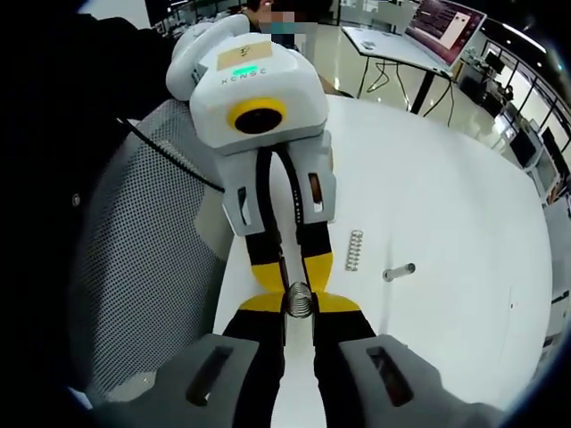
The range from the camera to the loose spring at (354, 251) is 23.3 centimetres.
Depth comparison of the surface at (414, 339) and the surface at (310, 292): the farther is the surface at (414, 339).
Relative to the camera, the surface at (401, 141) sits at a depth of 32.6 centimetres.
